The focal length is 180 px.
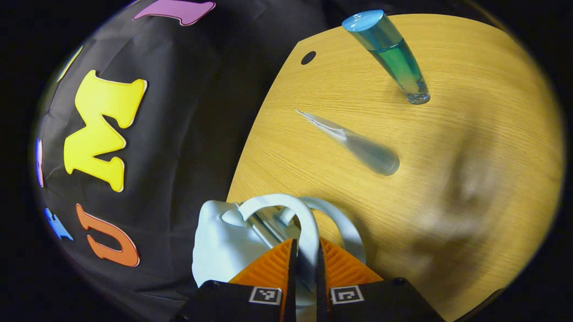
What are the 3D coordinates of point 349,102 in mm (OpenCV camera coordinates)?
(92, -101, 238)

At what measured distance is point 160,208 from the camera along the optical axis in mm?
425

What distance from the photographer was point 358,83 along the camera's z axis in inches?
9.18

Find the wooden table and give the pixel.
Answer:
[481,131]

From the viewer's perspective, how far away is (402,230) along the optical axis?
140mm

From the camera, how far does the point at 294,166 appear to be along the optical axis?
294mm

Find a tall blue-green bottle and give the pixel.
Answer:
[392,56]

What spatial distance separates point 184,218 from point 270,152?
1.299 ft

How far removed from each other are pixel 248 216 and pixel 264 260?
6.9 centimetres

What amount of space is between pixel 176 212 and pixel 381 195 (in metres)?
0.558

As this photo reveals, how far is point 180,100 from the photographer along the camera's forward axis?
37.6cm

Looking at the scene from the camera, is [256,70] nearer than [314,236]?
No

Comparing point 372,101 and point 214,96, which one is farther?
point 214,96

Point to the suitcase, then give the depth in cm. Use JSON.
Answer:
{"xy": [220, 238], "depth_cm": 13.3}

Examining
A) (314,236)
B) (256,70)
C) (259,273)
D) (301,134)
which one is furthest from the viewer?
(256,70)

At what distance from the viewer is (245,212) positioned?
0.529 feet

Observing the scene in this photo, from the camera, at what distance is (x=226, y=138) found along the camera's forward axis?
48.3 centimetres

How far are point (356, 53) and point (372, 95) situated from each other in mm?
131

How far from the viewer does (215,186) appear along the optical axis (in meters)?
0.507

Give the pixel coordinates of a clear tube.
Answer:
(350, 142)

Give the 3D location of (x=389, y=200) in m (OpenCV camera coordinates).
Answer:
(0.111, 0.048, 0.163)
